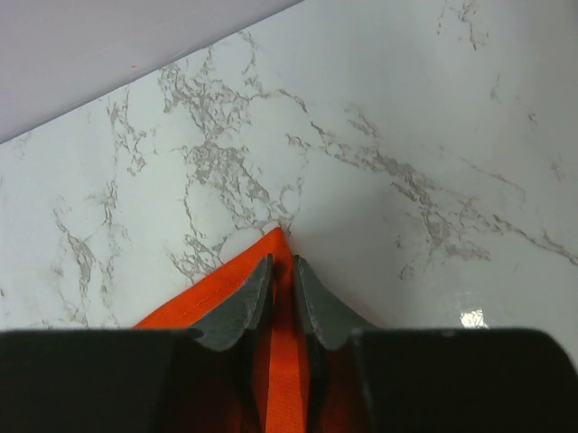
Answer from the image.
Question: The point at (359, 258) is it farther from camera than the point at (218, 334)?
Answer: Yes

Question: How far away does the point at (440, 205) sit from the point where this was shot? Use a full sentence.
Answer: Looking through the camera, the point at (440, 205) is about 136 mm away.

Question: How far does the point at (269, 394) lie from the point of view of this shot? Use a full sentence.
Answer: The camera sees the point at (269, 394) at a depth of 150 mm.

Question: Quick sanity check: the point at (331, 264) more than 270 mm out from the camera?
Answer: No

Question: Where along the depth axis is the point at (299, 124), counting from the camera? Use a full sentence.
Answer: The point at (299, 124) has a depth from the camera of 156 mm.

Question: Along the viewing direction, how far away is the point at (495, 62)? Use a full sentence.
Answer: The camera sees the point at (495, 62) at a depth of 131 mm.

